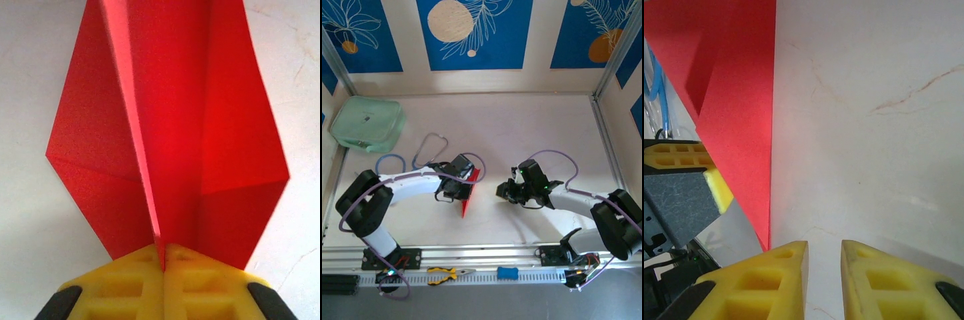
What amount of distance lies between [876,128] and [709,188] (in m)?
0.109

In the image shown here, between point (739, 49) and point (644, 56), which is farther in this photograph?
point (644, 56)

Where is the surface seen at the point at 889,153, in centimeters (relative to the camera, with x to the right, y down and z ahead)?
(3.6, -0.3, 10.7)

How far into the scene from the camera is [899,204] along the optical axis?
11.0 cm

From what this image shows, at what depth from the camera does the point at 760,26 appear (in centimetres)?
14.6

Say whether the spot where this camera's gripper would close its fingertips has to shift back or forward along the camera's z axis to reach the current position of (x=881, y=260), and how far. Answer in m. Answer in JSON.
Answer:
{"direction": "back", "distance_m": 0.020}

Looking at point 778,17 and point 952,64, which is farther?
point 778,17

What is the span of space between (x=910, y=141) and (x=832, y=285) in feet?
0.372

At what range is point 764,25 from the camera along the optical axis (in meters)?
0.146

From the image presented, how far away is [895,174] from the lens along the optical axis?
10.8 cm

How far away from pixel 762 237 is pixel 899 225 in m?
0.134

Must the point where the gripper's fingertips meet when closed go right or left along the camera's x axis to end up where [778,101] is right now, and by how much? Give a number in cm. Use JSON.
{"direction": "left", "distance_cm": 2.3}

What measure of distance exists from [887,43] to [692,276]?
43.6cm

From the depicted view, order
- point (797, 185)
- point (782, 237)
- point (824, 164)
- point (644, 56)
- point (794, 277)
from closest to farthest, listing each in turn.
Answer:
point (794, 277), point (824, 164), point (797, 185), point (782, 237), point (644, 56)

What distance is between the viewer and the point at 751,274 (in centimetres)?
7.3

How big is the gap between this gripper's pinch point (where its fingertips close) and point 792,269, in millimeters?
26

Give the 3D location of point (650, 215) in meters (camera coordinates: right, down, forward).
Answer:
(-0.089, 0.032, 0.158)

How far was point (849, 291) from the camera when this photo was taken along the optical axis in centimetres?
6.8

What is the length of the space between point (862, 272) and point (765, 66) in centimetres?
12.7

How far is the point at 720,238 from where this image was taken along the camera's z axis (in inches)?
14.13

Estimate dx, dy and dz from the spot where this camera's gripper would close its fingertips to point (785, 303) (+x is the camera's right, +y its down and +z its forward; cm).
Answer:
(-1.2, -0.3, -3.7)

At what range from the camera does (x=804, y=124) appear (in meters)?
0.149

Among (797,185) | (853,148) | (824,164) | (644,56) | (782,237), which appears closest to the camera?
(853,148)

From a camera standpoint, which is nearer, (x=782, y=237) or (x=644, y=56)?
(x=782, y=237)

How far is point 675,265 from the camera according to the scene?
451 mm

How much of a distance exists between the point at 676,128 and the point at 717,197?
0.873 feet

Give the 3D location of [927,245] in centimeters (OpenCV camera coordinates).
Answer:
(5.0, 3.5, 10.3)
